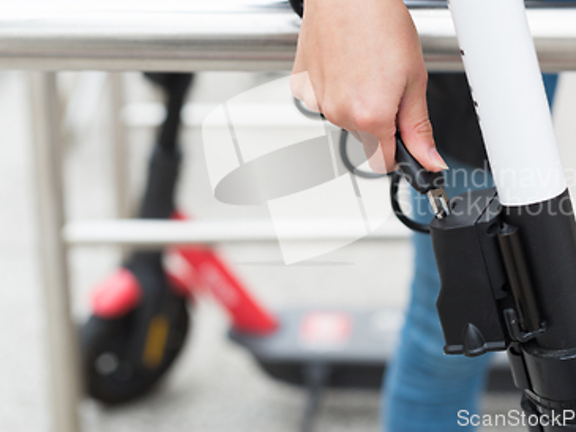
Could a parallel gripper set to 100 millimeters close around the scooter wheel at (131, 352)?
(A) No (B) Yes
(A) No
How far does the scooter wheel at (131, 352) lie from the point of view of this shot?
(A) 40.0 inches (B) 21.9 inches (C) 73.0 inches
(C) 73.0 inches
